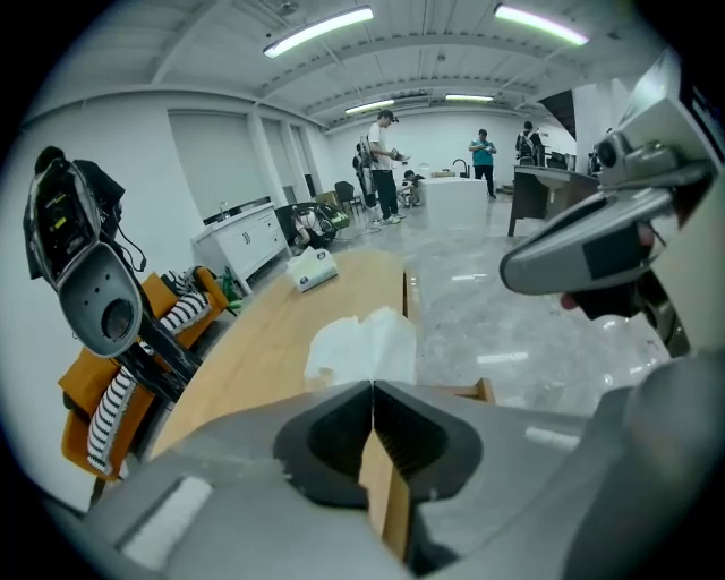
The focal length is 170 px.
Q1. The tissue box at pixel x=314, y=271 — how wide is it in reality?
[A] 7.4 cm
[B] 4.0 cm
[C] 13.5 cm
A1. [C]

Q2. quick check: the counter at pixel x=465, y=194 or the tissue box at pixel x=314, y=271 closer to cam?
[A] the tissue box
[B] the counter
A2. [A]

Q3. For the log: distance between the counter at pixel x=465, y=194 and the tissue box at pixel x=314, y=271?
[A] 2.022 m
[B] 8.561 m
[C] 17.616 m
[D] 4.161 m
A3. [A]

